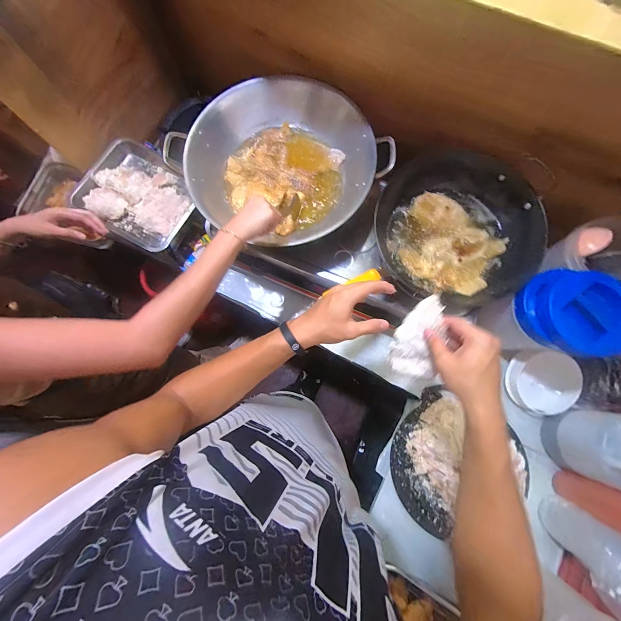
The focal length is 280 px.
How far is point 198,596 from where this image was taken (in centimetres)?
15.5

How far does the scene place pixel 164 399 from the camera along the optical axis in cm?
36.1

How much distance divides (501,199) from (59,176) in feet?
4.42

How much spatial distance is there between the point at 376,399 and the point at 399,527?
43.3cm

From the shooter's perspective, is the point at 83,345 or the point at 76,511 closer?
the point at 76,511

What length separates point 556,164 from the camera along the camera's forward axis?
66.2 centimetres

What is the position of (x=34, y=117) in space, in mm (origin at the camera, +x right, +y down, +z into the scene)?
(-600, -421, 607)

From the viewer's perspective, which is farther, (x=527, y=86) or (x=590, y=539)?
(x=527, y=86)

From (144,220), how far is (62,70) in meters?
0.33

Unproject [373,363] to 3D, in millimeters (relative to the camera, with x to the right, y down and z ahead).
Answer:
(175, 146, 771)

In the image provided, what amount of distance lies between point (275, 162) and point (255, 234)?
1.103 ft

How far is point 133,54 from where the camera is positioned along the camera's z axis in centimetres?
72.0

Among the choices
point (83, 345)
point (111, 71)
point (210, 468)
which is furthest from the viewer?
point (111, 71)

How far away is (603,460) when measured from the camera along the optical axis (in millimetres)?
546

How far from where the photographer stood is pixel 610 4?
35.0 cm

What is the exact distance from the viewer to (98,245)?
0.95 m

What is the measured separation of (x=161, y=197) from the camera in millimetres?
753

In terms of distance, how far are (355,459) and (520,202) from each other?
0.92 m

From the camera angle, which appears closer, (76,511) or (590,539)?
(76,511)

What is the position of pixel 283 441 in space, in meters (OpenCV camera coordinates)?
(-0.036, 0.171, 0.365)

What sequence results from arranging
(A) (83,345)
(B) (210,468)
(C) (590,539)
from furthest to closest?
(C) (590,539) → (A) (83,345) → (B) (210,468)

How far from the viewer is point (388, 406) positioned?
1.02 metres

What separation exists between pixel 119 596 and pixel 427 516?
744 mm
